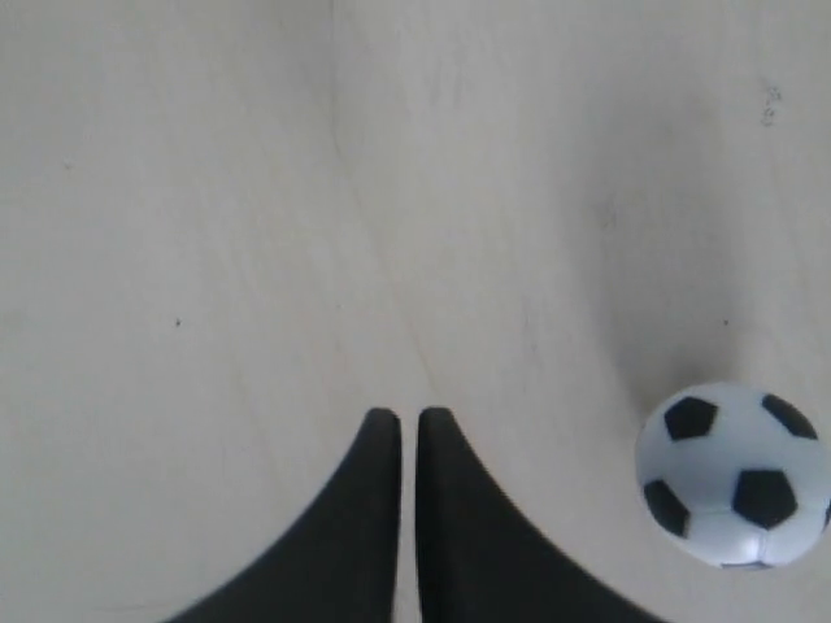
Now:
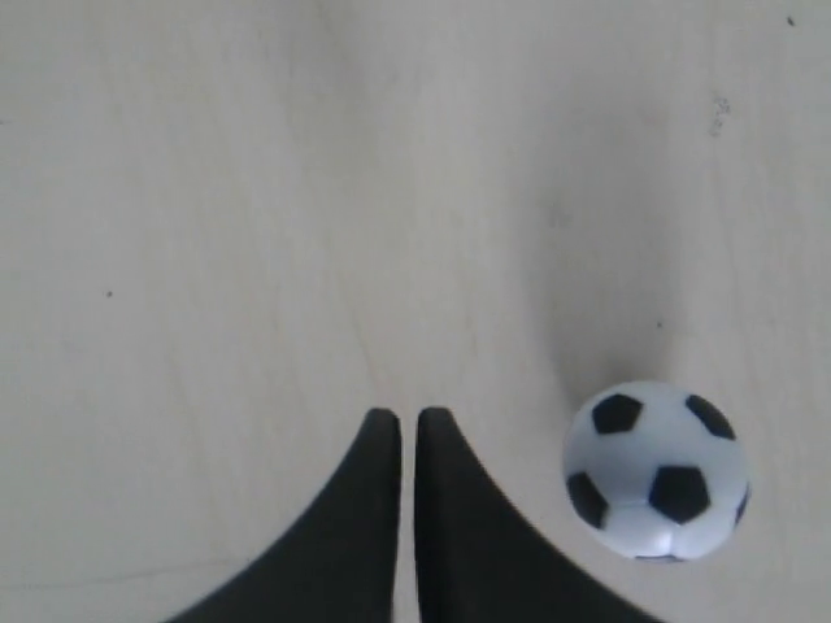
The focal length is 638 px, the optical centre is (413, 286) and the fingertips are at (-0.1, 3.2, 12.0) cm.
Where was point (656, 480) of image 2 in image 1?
[738, 485]
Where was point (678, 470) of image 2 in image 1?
[760, 473]
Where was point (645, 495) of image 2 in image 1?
[728, 501]
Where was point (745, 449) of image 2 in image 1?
[829, 449]
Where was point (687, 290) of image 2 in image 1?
[753, 285]
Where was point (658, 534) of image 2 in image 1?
[745, 540]
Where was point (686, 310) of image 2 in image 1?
[754, 307]
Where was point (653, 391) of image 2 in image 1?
[727, 392]
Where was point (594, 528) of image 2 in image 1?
[675, 537]
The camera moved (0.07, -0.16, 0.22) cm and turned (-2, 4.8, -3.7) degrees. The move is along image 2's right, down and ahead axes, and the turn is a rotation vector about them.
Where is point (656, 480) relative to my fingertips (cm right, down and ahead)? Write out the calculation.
Same point in image 1: (738, 485)
Lens distortion: small
Corrected for the turn = (738, 485) rotated by (2, -4.8, 3.7) degrees = (658, 472)
Parallax in y = 472 - 480 = -8 px, too small to triangulate
Estimated depth: about 11.2 cm
Right of the camera = (x - centre x) * depth / focal length = (656 - 413) * 11.2 / 638 = 4.3 cm
Down from the camera = (y - centre y) * depth / focal length = (480 - 286) * 11.2 / 638 = 3.4 cm
From the fingertips = (right, down, depth) - fingertips = (4.3, 3.4, 11.2) - (-0.1, 3.2, 12.0) = (4.4, 0.2, -0.8) cm
Between the fingers? maybe
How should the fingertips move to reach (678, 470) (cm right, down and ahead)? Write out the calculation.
Same point in image 1: (760, 473)
Lens distortion: small
Corrected for the turn = (760, 473) rotated by (2, -4.8, 3.7) degrees = (679, 461)
Parallax in y = 461 - 470 = -9 px, too small to triangulate
Estimated depth: about 11.1 cm
Right of the camera = (x - centre x) * depth / focal length = (678 - 413) * 11.1 / 638 = 4.6 cm
Down from the camera = (y - centre y) * depth / focal length = (470 - 286) * 11.1 / 638 = 3.2 cm
From the fingertips = (right, down, depth) - fingertips = (4.6, 3.2, 11.1) - (-0.1, 3.2, 12.0) = (4.7, 0.0, -0.9) cm
Between the fingers? maybe
